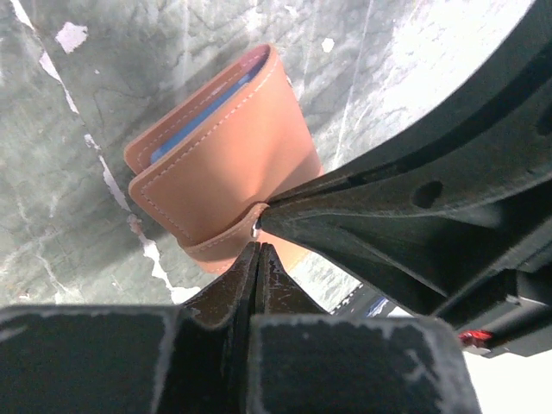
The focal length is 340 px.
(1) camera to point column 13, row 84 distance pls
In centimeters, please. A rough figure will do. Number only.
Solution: 9
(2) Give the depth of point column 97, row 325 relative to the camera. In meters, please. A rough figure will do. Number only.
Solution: 0.03
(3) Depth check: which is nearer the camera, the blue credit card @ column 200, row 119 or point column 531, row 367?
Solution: blue credit card @ column 200, row 119
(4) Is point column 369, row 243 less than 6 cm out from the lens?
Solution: No
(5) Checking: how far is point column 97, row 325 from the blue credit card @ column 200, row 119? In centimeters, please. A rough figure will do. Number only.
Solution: 11
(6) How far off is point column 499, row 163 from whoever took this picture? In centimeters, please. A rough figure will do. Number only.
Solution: 7
